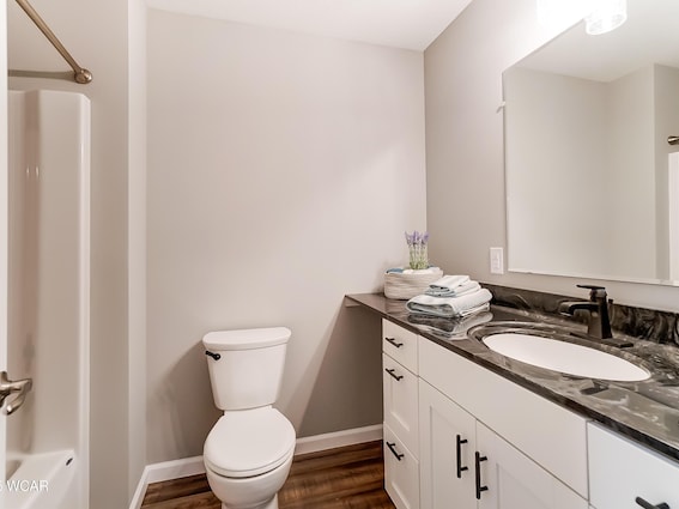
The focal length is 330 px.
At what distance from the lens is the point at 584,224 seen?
1212mm

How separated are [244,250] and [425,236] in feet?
3.40

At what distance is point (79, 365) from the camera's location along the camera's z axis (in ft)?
4.28

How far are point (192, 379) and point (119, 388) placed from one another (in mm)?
399

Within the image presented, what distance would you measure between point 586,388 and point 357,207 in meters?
1.51

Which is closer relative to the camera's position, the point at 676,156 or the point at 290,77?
the point at 676,156

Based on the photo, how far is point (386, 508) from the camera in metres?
1.49

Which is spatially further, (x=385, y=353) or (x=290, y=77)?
(x=290, y=77)

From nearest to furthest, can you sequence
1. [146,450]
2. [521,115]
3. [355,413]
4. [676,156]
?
[676,156], [521,115], [146,450], [355,413]

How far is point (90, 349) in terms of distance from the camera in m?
1.38

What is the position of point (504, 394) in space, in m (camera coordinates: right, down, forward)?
(0.41, 0.35, 0.81)

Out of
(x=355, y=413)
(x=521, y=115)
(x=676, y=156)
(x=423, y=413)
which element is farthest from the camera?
(x=355, y=413)

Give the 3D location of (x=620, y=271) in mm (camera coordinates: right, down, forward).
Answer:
(930, 55, 1081)

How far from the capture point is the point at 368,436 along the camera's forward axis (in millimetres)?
2032

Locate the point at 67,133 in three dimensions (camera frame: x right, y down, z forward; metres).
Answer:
(-1.08, -0.48, 1.32)

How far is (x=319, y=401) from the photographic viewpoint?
196 centimetres

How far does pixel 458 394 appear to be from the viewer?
3.28 feet

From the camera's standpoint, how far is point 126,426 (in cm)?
142

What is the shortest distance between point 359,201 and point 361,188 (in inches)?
3.2

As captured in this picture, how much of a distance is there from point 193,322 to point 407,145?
5.45ft

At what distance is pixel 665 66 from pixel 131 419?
2333mm

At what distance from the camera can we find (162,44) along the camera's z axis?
172cm

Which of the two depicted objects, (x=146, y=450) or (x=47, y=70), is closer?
(x=47, y=70)
